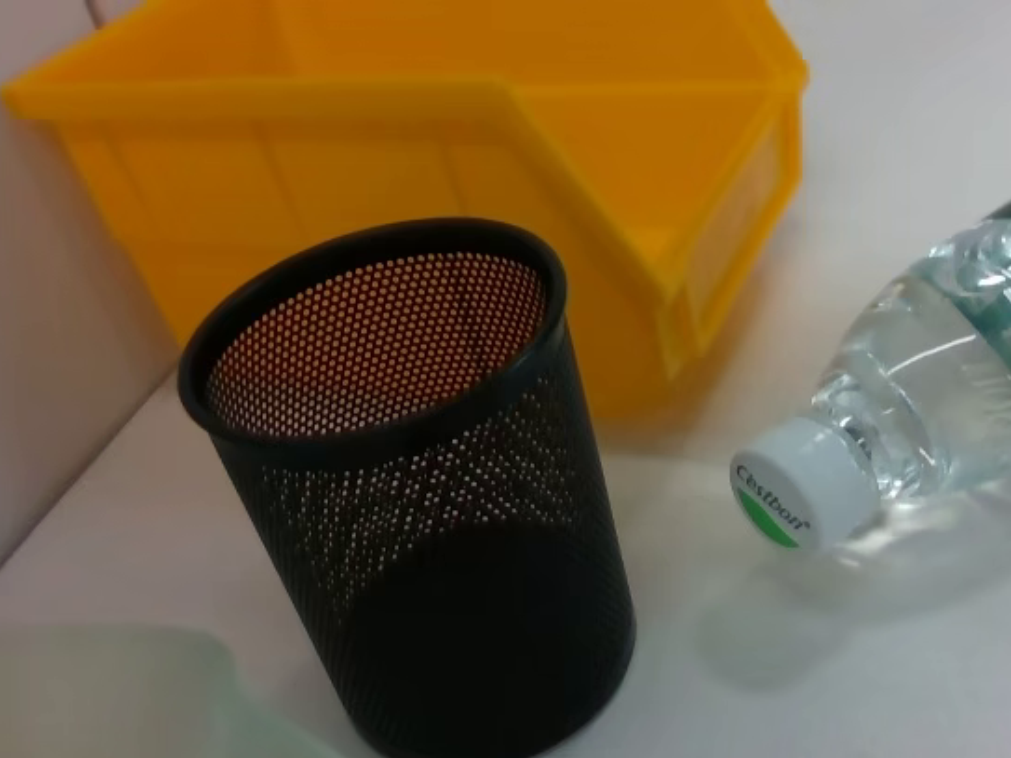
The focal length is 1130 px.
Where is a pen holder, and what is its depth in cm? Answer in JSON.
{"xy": [414, 503], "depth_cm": 21.9}
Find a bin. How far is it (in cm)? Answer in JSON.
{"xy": [527, 129], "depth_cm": 28.3}
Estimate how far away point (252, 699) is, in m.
0.300
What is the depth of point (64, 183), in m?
0.382
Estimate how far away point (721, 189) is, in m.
0.334
